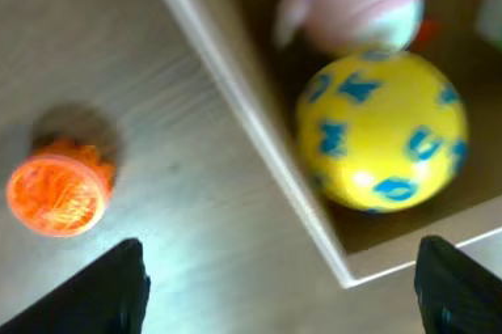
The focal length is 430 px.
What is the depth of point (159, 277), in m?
0.294
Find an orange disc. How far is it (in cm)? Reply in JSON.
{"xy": [62, 181], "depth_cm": 22.9}
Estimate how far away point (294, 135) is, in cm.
17.6
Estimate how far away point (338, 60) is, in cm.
17.0
